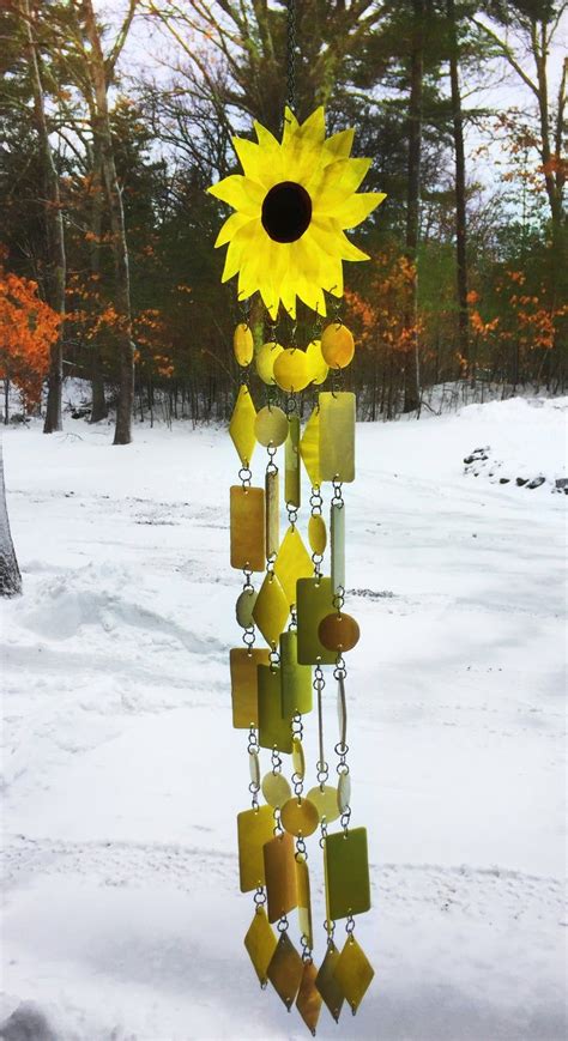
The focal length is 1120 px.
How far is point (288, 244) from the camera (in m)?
0.79
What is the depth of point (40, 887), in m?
1.12
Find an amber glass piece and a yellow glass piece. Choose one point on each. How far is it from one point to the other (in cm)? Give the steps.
Amber glass piece: at (337, 436), depth ≈ 78.7 cm
Yellow glass piece: at (302, 225), depth ≈ 77.4 cm
Offset in the image plane ≈ 14.7 cm
Depth offset = 78.7 - 77.4 = 1.3 cm
Distance = √(offset in the image plane² + depth offset²) = √(14.7² + 1.3²) = 14.8 cm
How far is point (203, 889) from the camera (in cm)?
110.6
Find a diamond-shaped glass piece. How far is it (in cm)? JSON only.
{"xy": [243, 425], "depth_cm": 82.4}
